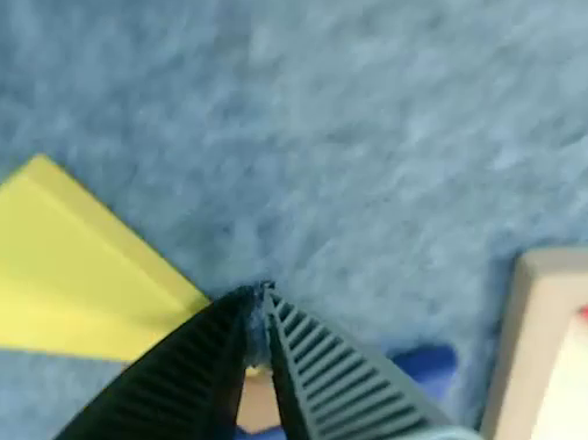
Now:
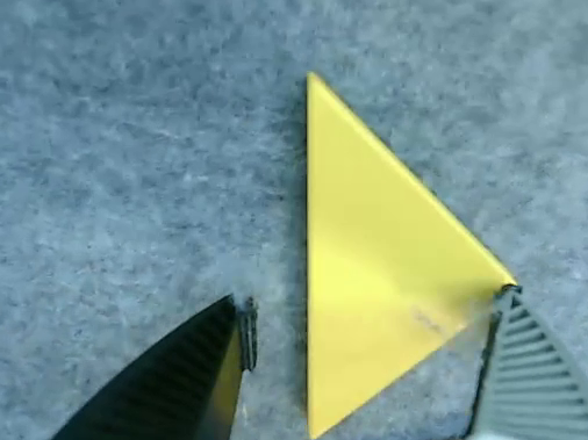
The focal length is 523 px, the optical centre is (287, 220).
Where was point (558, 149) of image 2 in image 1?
[120, 98]
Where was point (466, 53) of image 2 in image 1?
out of view
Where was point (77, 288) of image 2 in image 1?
out of view
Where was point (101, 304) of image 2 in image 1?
out of view
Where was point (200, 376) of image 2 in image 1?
on the gripper
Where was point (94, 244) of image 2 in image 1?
out of view
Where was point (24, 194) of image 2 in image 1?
out of view
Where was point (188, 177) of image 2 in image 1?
out of view
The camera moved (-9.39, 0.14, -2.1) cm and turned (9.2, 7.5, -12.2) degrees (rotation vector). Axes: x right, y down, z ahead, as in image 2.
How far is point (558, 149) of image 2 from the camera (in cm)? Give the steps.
Same point in image 1: (120, 98)
Lens distortion: small
Without the rotation = (120, 98) rotated by (-9.2, -7.5, 12.2) degrees = (69, 140)
Disparity in x = 69 − 558 = -489 px
Pixels from centre = 69 − 287 = -218 px
Depth = (focal length × move right − pixels from centre × move ahead) ÷ disparity = (523 × (-9.39) − (-218) × (-2.1)) ÷ (-489) = (-4910.97 − 457.8) ÷ (-489) = -5368.77 ÷ (-489) = 11.0 cm
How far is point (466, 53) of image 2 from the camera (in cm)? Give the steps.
Same point in image 1: out of view, so can't triangulate
Depth by eye ≈ 10.3 cm
